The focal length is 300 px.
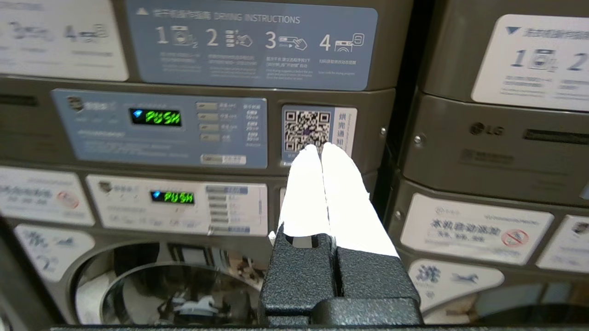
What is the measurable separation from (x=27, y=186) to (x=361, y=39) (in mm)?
553

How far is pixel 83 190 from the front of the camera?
47.0cm

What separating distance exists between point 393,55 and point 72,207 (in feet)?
1.78

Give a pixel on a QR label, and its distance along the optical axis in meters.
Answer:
[307,131], 0.410 meters

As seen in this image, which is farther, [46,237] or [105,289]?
[105,289]

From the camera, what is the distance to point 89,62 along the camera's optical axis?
364 mm

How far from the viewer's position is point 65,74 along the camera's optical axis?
37.4 cm

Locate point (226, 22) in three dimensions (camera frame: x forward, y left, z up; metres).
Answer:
(0.337, 0.076, 0.162)

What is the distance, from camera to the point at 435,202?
44.0cm

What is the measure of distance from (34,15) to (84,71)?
2.78 inches

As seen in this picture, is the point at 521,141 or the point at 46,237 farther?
the point at 46,237

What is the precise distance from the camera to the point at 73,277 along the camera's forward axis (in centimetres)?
59.2

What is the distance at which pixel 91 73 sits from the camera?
37.1 cm

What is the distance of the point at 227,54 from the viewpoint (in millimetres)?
355

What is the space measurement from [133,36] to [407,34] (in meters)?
0.34

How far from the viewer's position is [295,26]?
0.34 metres

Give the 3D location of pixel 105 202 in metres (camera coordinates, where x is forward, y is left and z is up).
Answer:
(0.477, 0.301, -0.058)
